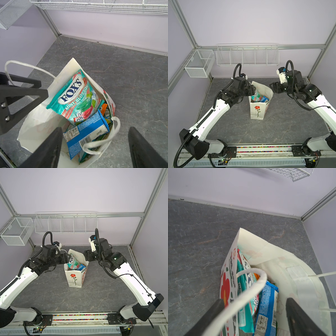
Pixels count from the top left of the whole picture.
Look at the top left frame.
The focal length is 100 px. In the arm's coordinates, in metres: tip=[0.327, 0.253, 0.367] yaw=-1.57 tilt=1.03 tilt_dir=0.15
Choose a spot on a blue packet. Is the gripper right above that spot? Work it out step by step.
Blue packet: at (86, 132)
Going straight down, the gripper lands at: (115, 138)
Gap right in the image ≈ -0.066 m
Gap up in the image ≈ 0.013 m
Image right, in the arm's axes = (cos(yaw), sin(yaw)) = (cos(-1.57), sin(-1.57)) = (0.001, -1.000)
Image up, in the arm's axes = (-sin(yaw), cos(yaw)) = (1.000, 0.001)
Move = gap right × image right + gap up × image up = -0.066 × (0.001, -1.000) + 0.013 × (1.000, 0.001) = (0.013, 0.066) m
Target = tip + move = (0.327, 0.253) + (0.013, 0.066) = (0.340, 0.319) m
Length of the move = √(0.013² + 0.066²) = 0.067 m
Lined up (within 0.02 m)? 0.067 ≥ 0.02, so no
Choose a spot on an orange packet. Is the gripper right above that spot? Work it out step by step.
Orange packet: at (103, 106)
Going straight down, the gripper lands at: (115, 138)
Gap right in the image ≈ -0.019 m
Gap up in the image ≈ 0.080 m
Image right, in the arm's axes = (cos(yaw), sin(yaw)) = (cos(-1.57), sin(-1.57)) = (0.001, -1.000)
Image up, in the arm's axes = (-sin(yaw), cos(yaw)) = (1.000, 0.001)
Move = gap right × image right + gap up × image up = -0.019 × (0.001, -1.000) + 0.080 × (1.000, 0.001) = (0.080, 0.019) m
Target = tip + move = (0.327, 0.253) + (0.080, 0.019) = (0.407, 0.272) m
Length of the move = √(0.080² + 0.019²) = 0.082 m
Lined up (within 0.02 m)? 0.082 ≥ 0.02, so no
